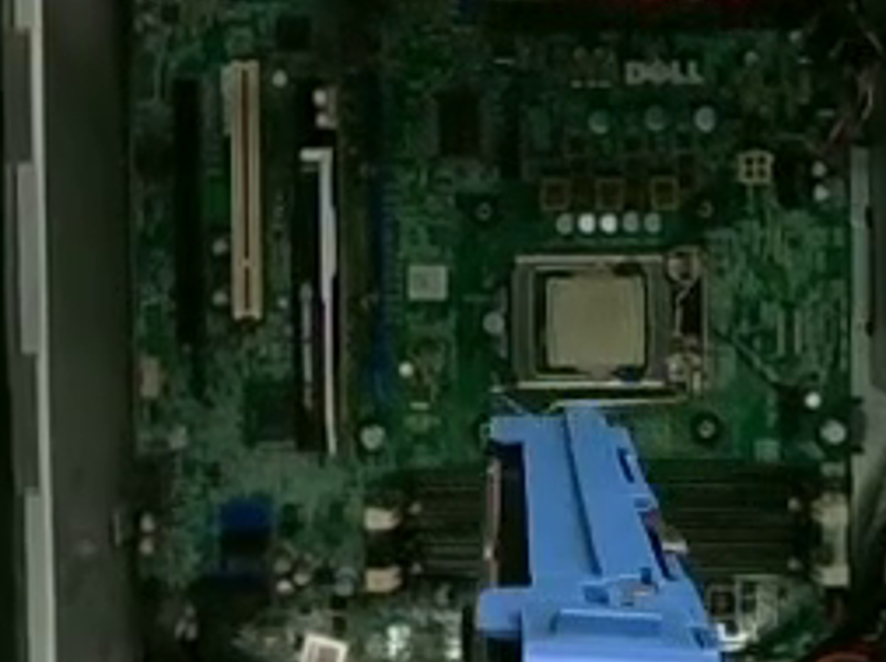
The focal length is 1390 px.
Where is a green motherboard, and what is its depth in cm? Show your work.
Position in the image: (443, 201)
Edges: (137, 306), (859, 299)
Apparent size = sqrt((859 - 137)**2 + (306 - 299)**2) = 722 px
Actual size ~ 24.5 cm
Distance = focal length * actual size / apparent size = 1390 * 24.5 / 722 = 47.2 cm
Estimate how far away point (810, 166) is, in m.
0.469
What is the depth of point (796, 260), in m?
0.470
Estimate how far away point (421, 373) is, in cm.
47.0
